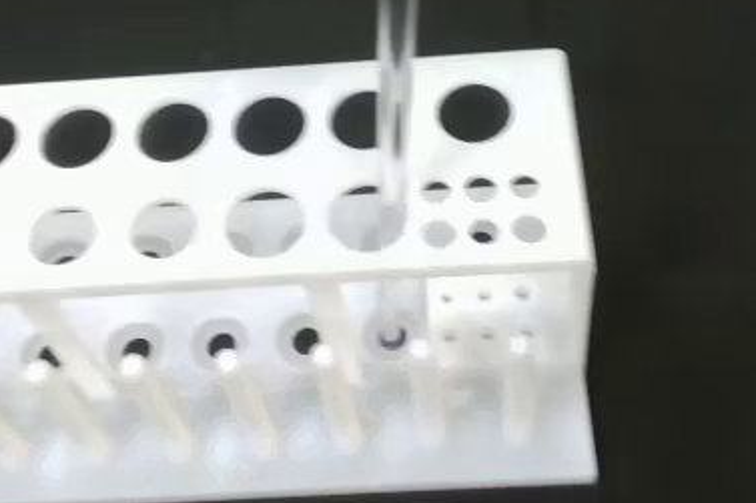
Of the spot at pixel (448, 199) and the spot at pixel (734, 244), the spot at pixel (448, 199) is higher.
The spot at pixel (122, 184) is 89 mm above the table.
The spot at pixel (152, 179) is 89 mm above the table.
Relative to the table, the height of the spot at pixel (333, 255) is 91 mm.
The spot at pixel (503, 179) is 90 mm above the table.
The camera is 385 mm above the table.
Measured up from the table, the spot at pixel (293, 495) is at 0 mm.
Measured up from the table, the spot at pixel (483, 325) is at 18 mm.
